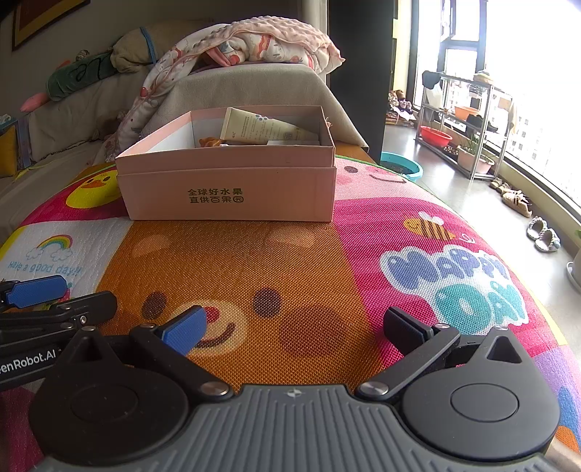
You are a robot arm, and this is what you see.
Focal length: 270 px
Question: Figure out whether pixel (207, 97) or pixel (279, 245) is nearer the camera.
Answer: Pixel (279, 245)

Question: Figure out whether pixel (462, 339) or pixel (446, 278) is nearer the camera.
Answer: Pixel (462, 339)

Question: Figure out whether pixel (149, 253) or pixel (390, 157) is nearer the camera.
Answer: Pixel (149, 253)

